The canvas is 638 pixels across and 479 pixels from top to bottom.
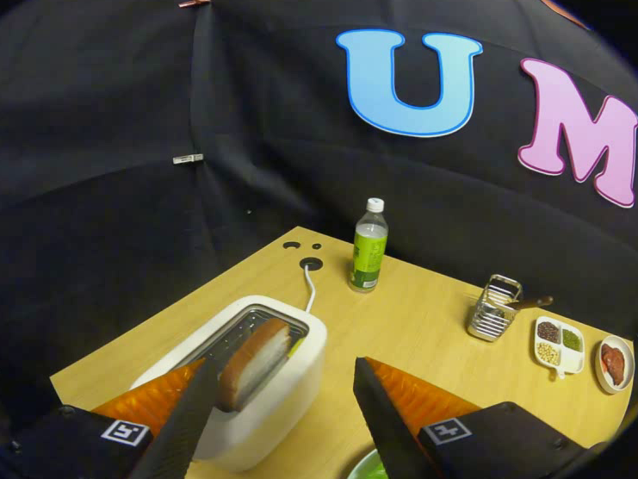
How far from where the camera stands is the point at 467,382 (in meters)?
0.365

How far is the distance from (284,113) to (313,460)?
857 millimetres

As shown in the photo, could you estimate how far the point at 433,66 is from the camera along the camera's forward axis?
47.0 cm

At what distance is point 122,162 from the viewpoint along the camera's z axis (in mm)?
578

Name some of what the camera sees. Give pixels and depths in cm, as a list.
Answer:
- bread slice (257, 363): 18.7 cm

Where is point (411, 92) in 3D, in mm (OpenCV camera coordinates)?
(216, -378, 530)

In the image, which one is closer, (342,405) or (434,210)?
(342,405)

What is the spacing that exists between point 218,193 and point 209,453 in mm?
843

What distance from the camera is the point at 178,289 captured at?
0.825 meters

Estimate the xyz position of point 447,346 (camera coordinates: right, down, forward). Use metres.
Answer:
(0.239, 0.218, 0.443)

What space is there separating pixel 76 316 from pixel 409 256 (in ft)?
3.117

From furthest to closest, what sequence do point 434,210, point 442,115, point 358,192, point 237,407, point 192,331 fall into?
point 358,192
point 434,210
point 442,115
point 192,331
point 237,407

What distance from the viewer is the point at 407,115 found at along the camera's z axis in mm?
564

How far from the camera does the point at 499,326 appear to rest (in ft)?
1.387

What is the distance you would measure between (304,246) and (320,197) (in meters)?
0.167

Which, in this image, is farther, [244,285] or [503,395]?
[244,285]

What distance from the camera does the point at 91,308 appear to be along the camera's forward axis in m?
0.577

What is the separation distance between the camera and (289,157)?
77.2cm
